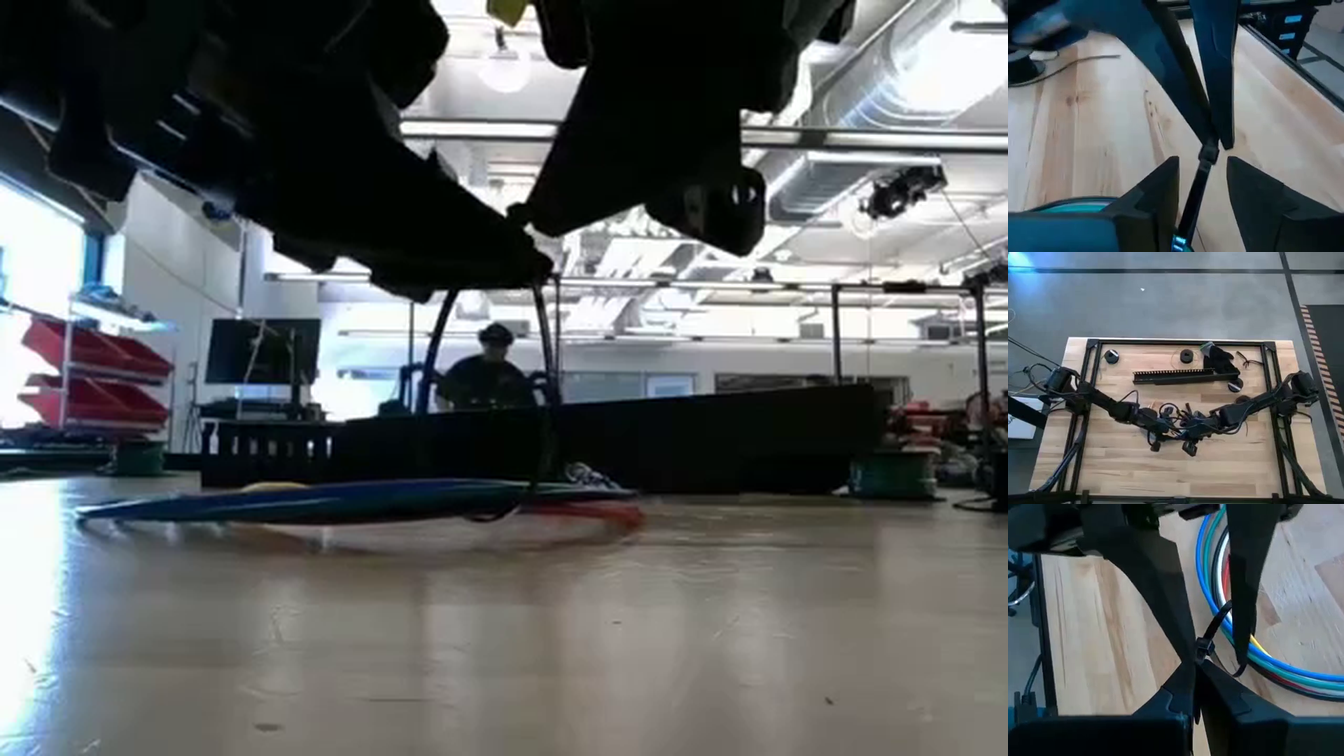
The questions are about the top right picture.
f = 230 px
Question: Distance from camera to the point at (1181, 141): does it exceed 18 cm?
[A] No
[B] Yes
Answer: [B] Yes

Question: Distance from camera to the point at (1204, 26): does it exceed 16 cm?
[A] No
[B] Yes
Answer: [A] No

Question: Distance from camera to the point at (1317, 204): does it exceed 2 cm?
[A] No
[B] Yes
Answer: [B] Yes

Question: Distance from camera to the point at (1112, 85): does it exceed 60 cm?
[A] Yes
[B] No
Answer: [B] No

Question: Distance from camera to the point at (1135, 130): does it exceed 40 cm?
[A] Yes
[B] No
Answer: [B] No

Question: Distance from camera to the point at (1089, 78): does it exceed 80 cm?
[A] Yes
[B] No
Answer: [B] No

